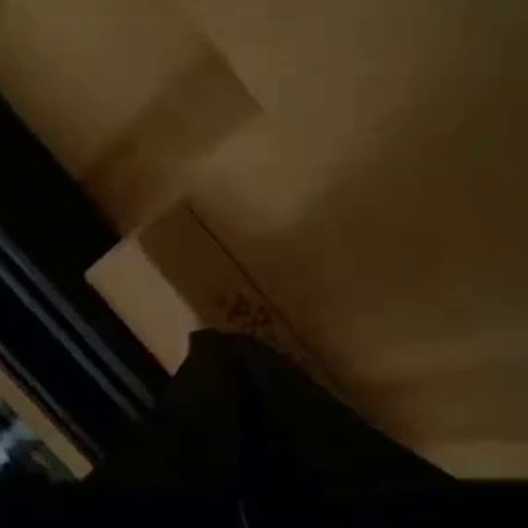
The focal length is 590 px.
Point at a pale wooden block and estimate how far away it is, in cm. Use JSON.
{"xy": [179, 267], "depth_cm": 10.6}
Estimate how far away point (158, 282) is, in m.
0.106
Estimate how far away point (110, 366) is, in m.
0.128
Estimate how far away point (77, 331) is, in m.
0.127
